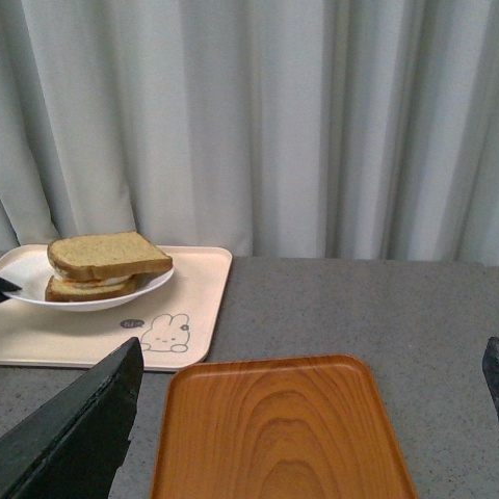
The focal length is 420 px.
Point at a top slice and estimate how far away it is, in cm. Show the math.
Position in the image: (123, 254)
Endpoints: (49, 261), (161, 250)
Apparent size = sqrt((161 - 49)^2 + (261 - 250)^2) = 113 px
Physical size ≈ 14.2 cm
Distance from the camera = focal length * physical size / apparent size = 420 * 14.2 / 113 = 52.8 cm
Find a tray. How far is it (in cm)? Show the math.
Position in the image: (294, 426)
Endpoints: (162, 426), (391, 426)
Apparent size = 391 - 162 = 229 px
Physical size ≈ 22.1 cm
Distance from the camera = focal length * physical size / apparent size = 420 * 22.1 / 229 = 40.5 cm
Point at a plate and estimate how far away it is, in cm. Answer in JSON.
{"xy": [24, 265], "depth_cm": 63.2}
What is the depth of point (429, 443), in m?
0.39
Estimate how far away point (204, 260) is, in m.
0.68
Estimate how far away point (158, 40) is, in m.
0.52
